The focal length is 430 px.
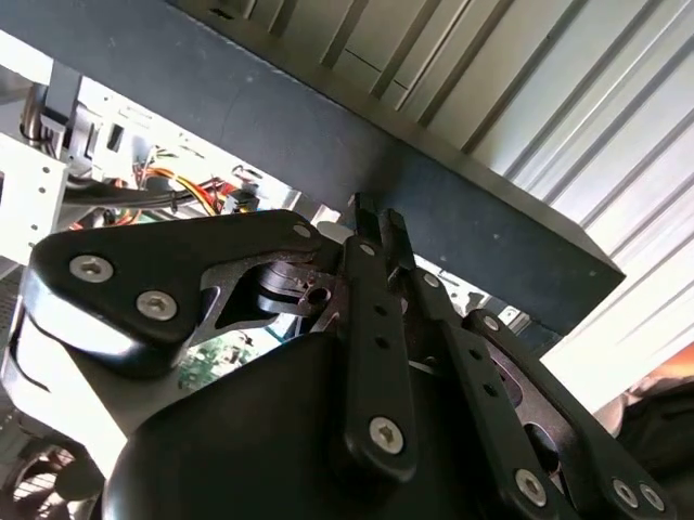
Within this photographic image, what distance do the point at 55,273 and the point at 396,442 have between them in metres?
0.060

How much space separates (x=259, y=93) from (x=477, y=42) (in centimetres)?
20.7

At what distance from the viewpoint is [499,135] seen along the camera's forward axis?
31.7 centimetres

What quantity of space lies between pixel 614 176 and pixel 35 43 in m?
0.363

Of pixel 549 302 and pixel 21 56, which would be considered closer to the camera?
pixel 21 56

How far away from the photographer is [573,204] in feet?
1.121

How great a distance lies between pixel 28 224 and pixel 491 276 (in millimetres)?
199

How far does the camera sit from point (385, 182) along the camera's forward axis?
0.155 metres

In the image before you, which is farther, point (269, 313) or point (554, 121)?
point (554, 121)

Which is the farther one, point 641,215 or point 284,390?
point 641,215

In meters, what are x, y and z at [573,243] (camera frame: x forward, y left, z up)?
(0.164, -0.088, 0.006)

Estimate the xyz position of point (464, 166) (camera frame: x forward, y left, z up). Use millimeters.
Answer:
(169, -47, 36)

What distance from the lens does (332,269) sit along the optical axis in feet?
0.395

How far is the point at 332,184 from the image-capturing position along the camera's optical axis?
156 mm

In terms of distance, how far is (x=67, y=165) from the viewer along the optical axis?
0.565 ft

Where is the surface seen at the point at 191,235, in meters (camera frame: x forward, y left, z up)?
(0.092, 0.033, 0.005)

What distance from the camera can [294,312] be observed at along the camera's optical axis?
119 mm

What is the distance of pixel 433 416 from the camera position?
80 millimetres

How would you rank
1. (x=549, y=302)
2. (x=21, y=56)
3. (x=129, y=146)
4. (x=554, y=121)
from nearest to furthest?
(x=21, y=56) → (x=549, y=302) → (x=129, y=146) → (x=554, y=121)

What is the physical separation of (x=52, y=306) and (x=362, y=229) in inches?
3.46

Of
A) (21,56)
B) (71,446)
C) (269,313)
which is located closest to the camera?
(269,313)

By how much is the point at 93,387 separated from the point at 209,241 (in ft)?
0.123

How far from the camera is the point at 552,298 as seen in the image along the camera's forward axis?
17.6 cm
